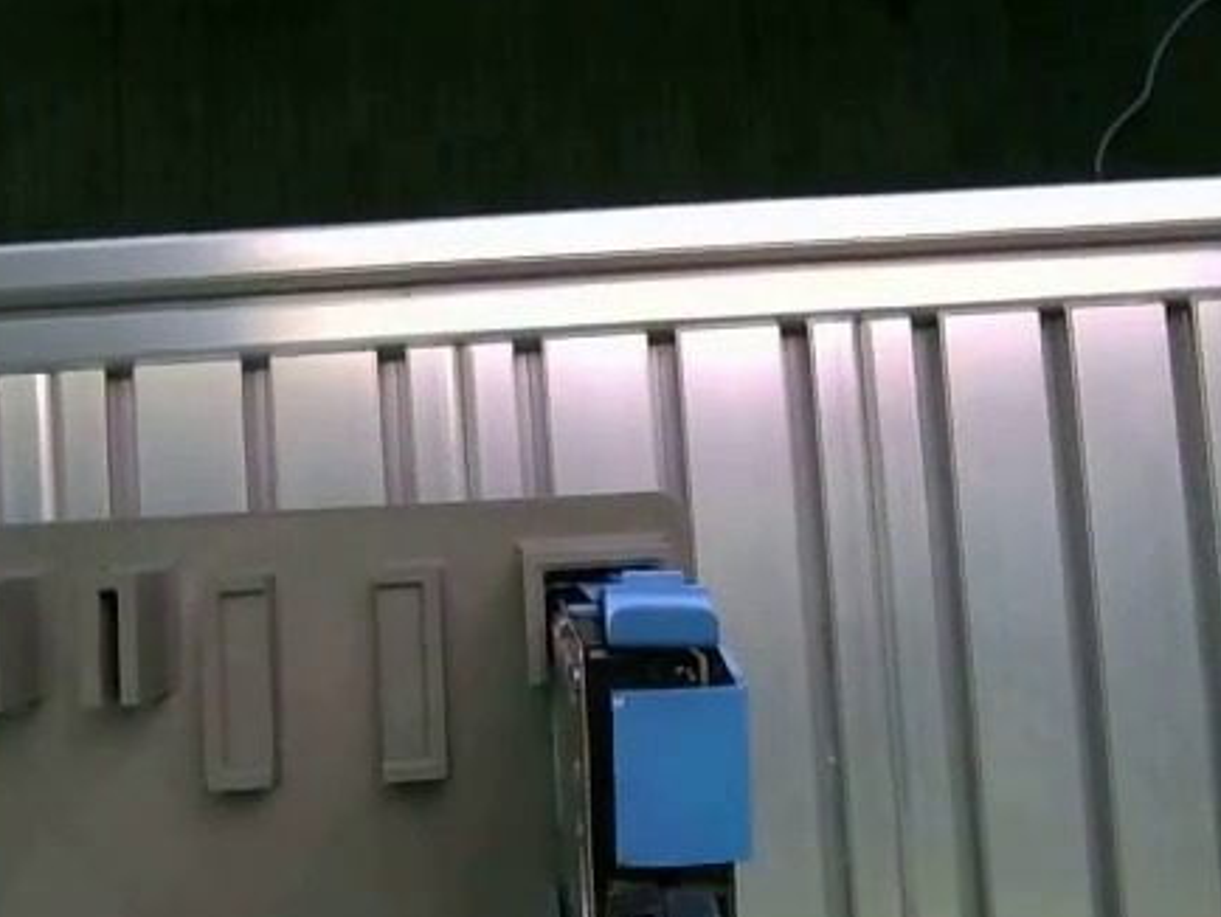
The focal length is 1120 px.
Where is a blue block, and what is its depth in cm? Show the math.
Location: (682, 763)
Endpoints: (677, 690), (686, 864)
Apparent size = sqrt((686 - 677)^2 + (864 - 690)^2) = 174 px
Real size: about 2.5 cm
Distance from the camera = focal length * real size / apparent size = 1120 * 2.5 / 174 = 16.1 cm
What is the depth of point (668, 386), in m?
0.33
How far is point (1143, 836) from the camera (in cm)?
33.0
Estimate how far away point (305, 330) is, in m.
0.33
